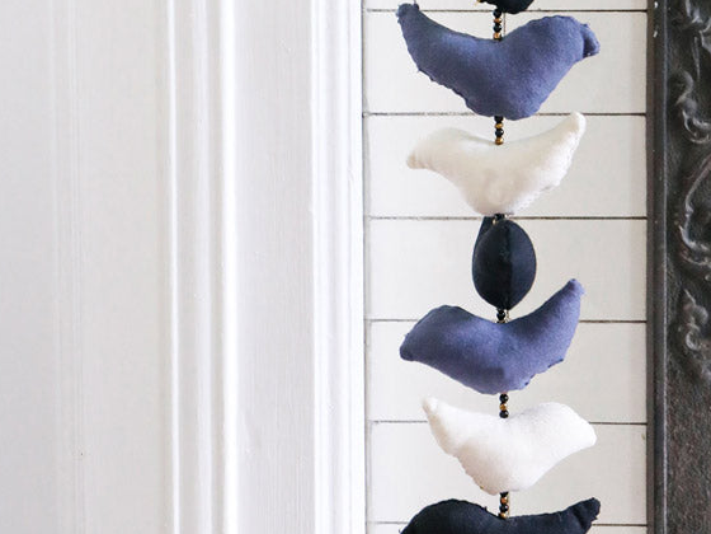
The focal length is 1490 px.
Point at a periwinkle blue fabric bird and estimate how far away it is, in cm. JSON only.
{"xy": [498, 62], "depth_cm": 75.9}
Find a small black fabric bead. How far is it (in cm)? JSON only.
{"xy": [503, 263], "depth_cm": 76.8}
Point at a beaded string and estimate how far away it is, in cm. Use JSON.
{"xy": [498, 32], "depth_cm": 78.4}
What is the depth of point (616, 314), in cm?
89.9
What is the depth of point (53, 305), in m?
0.809
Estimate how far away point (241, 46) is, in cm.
78.9
